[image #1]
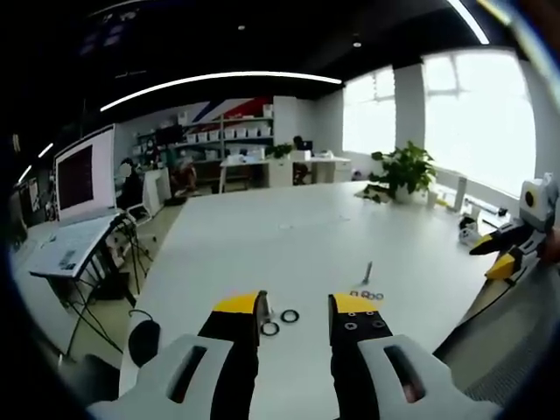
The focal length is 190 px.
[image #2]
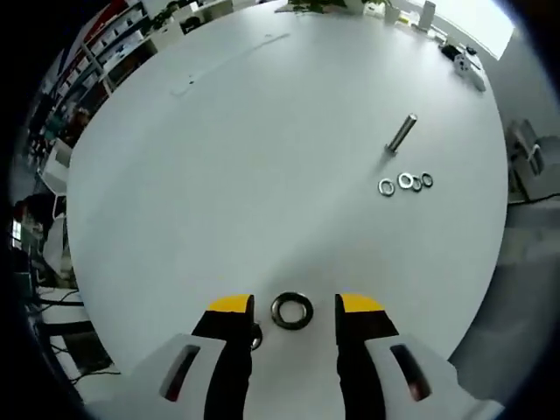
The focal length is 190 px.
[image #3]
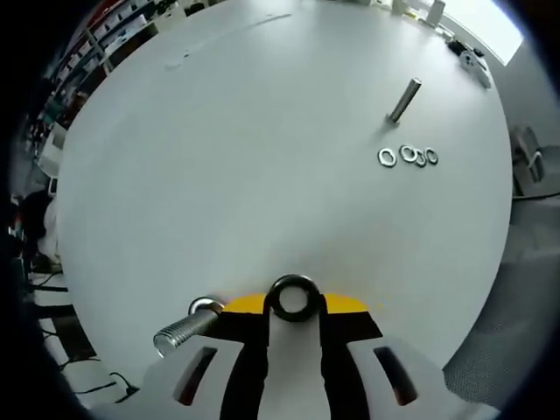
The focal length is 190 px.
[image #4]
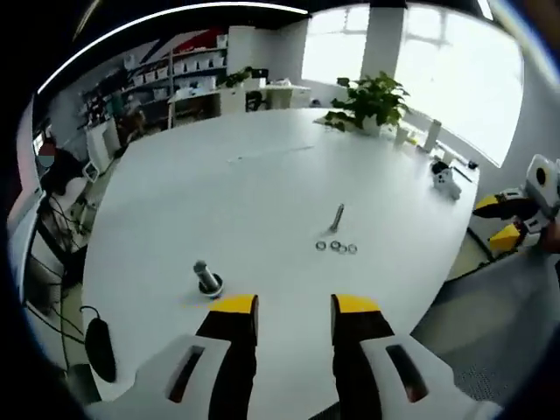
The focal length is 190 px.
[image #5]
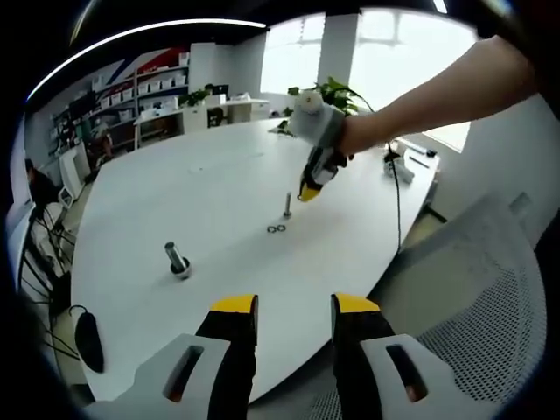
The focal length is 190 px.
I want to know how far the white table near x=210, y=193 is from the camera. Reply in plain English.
About 0.45 m.
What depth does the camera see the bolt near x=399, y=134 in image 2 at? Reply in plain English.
It's 0.15 m away.
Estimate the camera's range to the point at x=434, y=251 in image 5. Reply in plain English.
About 0.26 m.
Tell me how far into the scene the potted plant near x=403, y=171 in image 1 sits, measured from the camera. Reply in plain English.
About 0.82 m.
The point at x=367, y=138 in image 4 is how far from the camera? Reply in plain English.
Roughly 0.82 m.
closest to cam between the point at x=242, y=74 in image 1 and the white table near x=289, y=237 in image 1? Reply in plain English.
I'd say the white table near x=289, y=237 in image 1.
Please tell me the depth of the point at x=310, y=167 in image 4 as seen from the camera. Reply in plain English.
0.52 m or so.
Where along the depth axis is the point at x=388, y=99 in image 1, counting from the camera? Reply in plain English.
The depth is 2.53 m.
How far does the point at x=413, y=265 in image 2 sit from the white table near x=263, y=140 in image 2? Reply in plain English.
Close to 0.21 m.
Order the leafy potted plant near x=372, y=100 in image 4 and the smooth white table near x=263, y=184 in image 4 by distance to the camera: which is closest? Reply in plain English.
Looks like the smooth white table.
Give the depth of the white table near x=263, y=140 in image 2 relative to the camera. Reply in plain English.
Around 0.20 m.
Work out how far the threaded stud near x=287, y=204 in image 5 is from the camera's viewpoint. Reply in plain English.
Its depth is about 0.39 m.
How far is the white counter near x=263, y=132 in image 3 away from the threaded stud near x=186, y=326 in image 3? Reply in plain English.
They're about 0.16 m apart.
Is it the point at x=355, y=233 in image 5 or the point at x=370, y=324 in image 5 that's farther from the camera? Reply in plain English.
The point at x=355, y=233 in image 5, it's more distant.
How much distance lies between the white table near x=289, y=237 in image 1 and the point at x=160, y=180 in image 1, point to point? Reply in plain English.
~3.57 m
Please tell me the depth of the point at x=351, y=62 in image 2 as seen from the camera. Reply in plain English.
About 0.24 m from the camera.
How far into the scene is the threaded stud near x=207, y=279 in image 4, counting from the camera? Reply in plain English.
It's roughly 0.21 m from the lens.
